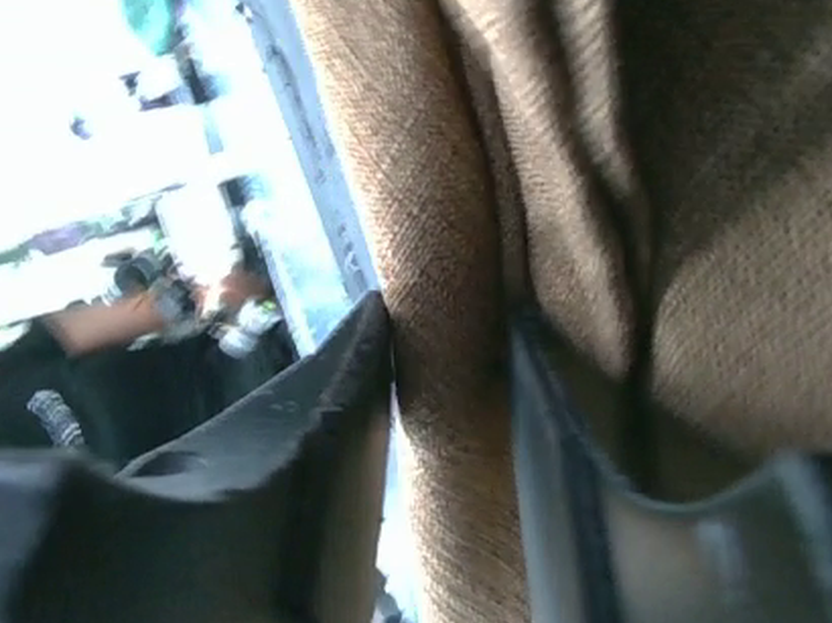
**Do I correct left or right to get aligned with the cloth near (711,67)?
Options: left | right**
right

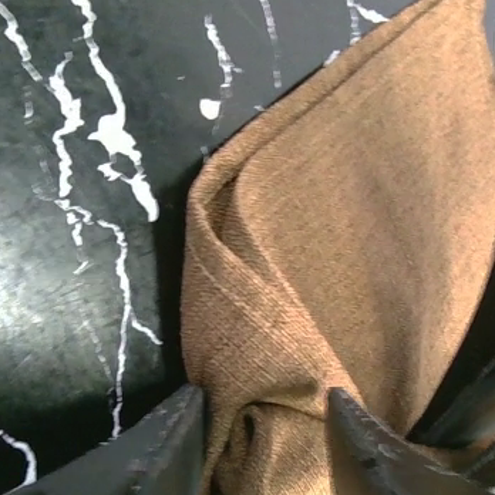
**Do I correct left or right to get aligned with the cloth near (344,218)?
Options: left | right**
right

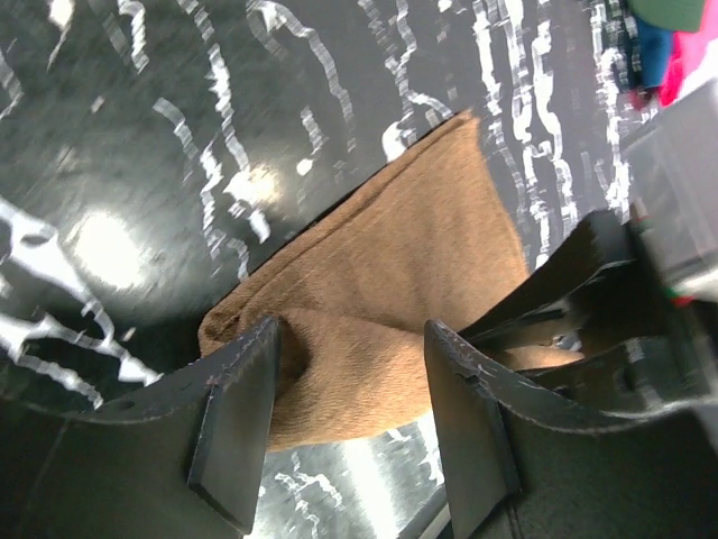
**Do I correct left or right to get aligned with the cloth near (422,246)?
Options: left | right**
right

